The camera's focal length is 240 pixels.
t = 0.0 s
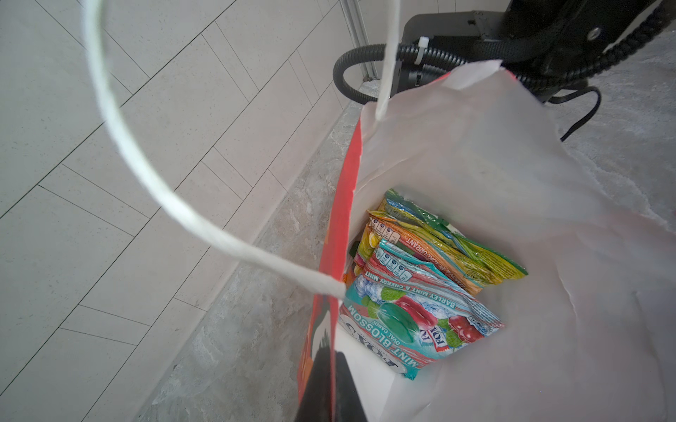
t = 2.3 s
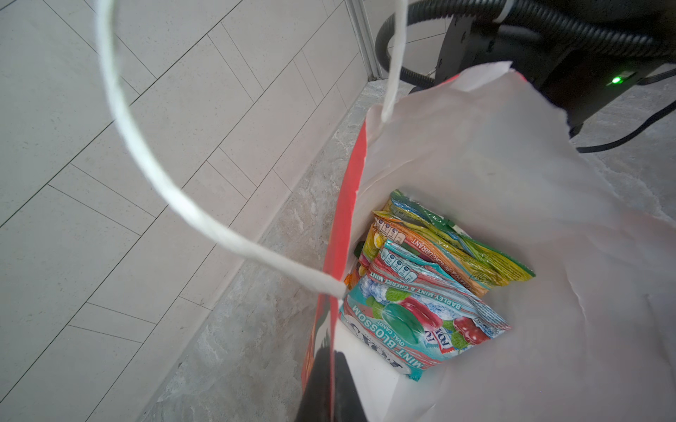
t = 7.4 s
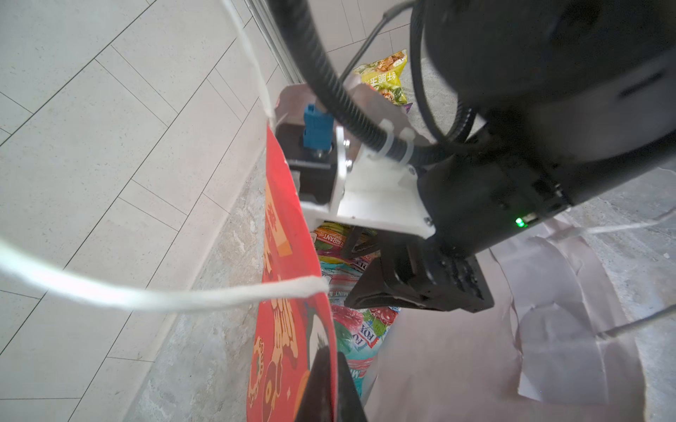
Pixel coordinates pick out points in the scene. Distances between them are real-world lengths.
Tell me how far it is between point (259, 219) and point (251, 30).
about 20 inches
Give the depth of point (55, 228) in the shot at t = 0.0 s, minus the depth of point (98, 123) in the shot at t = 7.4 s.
-2 inches
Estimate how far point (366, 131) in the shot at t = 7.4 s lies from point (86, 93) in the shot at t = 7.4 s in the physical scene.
about 21 inches
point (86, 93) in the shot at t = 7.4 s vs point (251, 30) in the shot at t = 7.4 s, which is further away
point (251, 30) in the shot at t = 7.4 s
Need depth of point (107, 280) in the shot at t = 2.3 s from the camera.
about 16 inches
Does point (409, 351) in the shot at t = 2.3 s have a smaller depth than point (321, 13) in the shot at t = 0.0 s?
yes
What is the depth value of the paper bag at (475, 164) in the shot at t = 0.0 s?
about 7 inches
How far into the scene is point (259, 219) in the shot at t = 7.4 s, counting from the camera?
about 21 inches
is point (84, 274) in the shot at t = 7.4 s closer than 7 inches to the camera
no
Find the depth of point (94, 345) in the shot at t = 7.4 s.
about 16 inches
